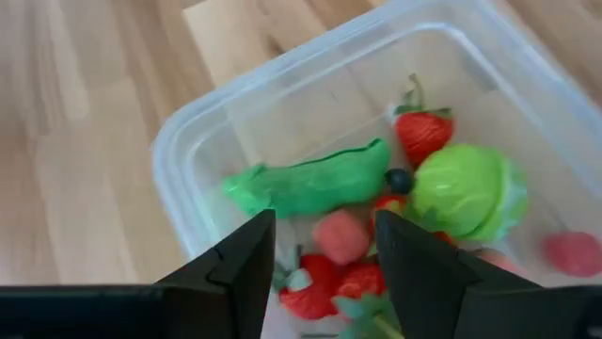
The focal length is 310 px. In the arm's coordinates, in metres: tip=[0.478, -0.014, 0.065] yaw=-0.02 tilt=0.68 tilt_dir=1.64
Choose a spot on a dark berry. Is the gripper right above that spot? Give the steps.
Dark berry: at (398, 177)
Spot straight below the gripper: (331, 239)
Gap right in the image: about 0.035 m
Gap up in the image: about 0.030 m
Image right, in the arm's axes = (cos(yaw), sin(yaw)) = (cos(-0.02), sin(-0.02)) = (1.000, -0.020)
Image up, in the arm's axes = (-sin(yaw), cos(yaw)) = (0.020, 1.000)
Move = gap right * image right + gap up * image up = 0.035 * (1.000, -0.020) + 0.030 * (0.020, 1.000) = (0.036, 0.029) m
Target = tip + move = (0.478, -0.014) + (0.036, 0.029) = (0.514, 0.015) m
Length of the move = sqrt(0.036^2 + 0.029^2) = 0.046 m
Lined up (within 0.02 m)? 0.046 >= 0.02, so no
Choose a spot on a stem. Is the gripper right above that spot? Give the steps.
Stem: at (419, 88)
Spot straight below the gripper: (331, 239)
Gap right in the image: about 0.064 m
Gap up in the image: about 0.103 m
Image right, in the arm's axes = (cos(yaw), sin(yaw)) = (cos(-0.02), sin(-0.02)) = (1.000, -0.020)
Image up, in the arm's axes = (-sin(yaw), cos(yaw)) = (0.020, 1.000)
Move = gap right * image right + gap up * image up = 0.064 * (1.000, -0.020) + 0.103 * (0.020, 1.000) = (0.066, 0.102) m
Target = tip + move = (0.478, -0.014) + (0.066, 0.102) = (0.544, 0.088) m
Length of the move = sqrt(0.066^2 + 0.102^2) = 0.121 m
Lined up (within 0.02 m)? 0.121 >= 0.02, so no
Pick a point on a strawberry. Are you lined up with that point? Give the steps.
Strawberry: at (423, 126)
Spot straight below the gripper: (331, 239)
Gap right in the image: about 0.052 m
Gap up in the image: about 0.058 m
Image right, in the arm's axes = (cos(yaw), sin(yaw)) = (cos(-0.02), sin(-0.02)) = (1.000, -0.020)
Image up, in the arm's axes = (-sin(yaw), cos(yaw)) = (0.020, 1.000)
Move = gap right * image right + gap up * image up = 0.052 * (1.000, -0.020) + 0.058 * (0.020, 1.000) = (0.053, 0.057) m
Target = tip + move = (0.478, -0.014) + (0.053, 0.057) = (0.531, 0.043) m
Length of the move = sqrt(0.053^2 + 0.057^2) = 0.078 m
Lined up (within 0.02 m)? 0.078 >= 0.02, so no
